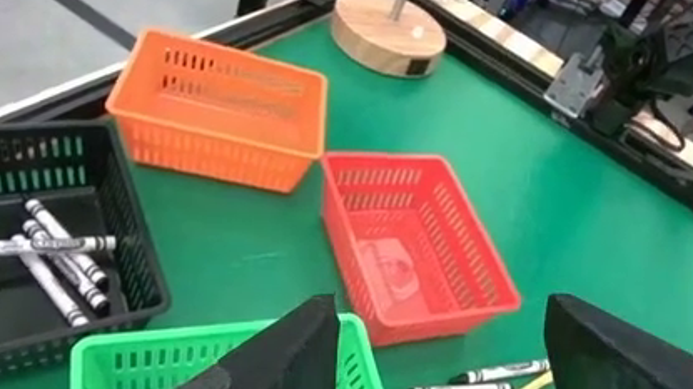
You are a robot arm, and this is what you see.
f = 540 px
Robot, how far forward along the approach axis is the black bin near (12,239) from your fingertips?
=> 0.215 m
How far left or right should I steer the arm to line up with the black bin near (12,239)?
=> Left by 0.248 m
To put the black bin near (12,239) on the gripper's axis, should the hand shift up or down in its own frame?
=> Down
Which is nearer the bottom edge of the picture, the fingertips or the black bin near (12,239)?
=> The fingertips
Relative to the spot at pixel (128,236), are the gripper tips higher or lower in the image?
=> Lower
